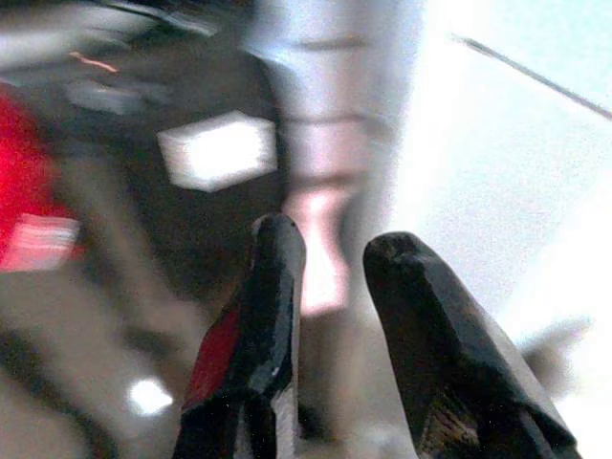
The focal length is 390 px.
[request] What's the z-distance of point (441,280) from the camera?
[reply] Point (441,280) sits about 7.3 centimetres away.
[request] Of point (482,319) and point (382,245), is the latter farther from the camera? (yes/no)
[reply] yes
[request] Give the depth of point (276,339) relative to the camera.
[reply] Around 6.1 centimetres.
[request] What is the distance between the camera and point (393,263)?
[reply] Roughly 8.0 centimetres.
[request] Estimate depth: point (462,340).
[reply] 6.2 centimetres or so.
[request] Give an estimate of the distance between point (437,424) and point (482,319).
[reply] Best guess: 1.9 centimetres.
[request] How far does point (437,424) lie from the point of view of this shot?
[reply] It's about 6.4 centimetres away.
